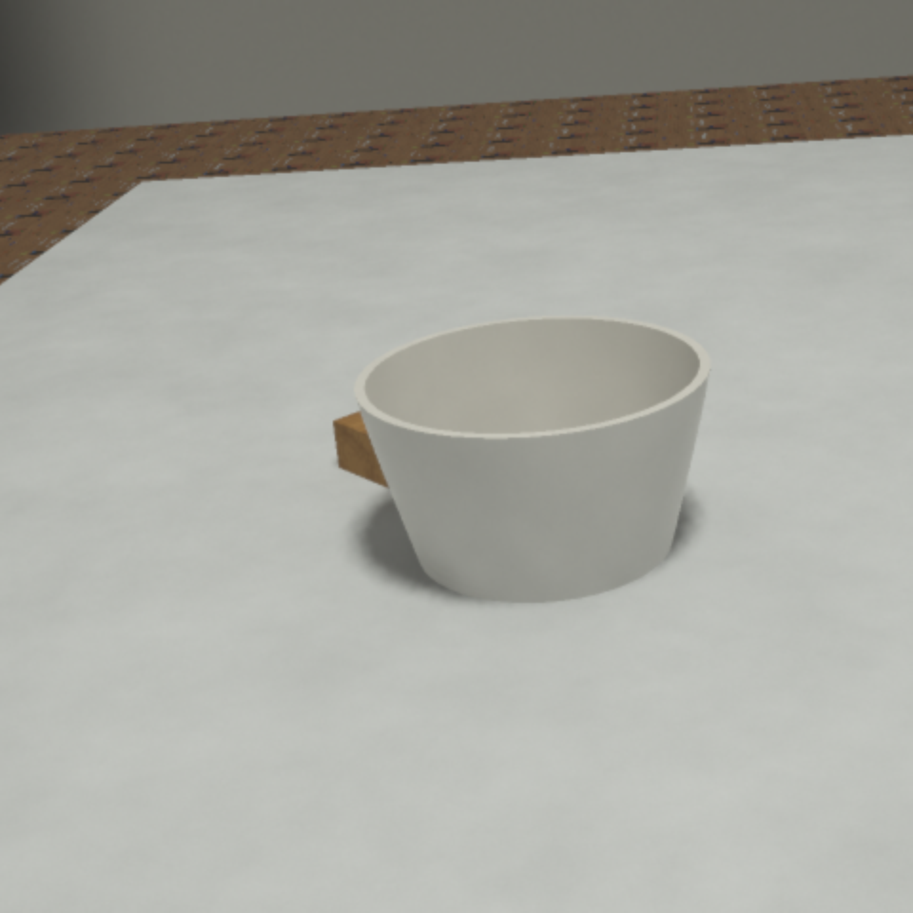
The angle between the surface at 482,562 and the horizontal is 76 degrees.
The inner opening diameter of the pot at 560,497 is 12.8 cm.
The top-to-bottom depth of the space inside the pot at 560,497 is 6.9 cm.
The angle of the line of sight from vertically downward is 68 degrees.
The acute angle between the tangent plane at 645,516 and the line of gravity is 14 degrees.
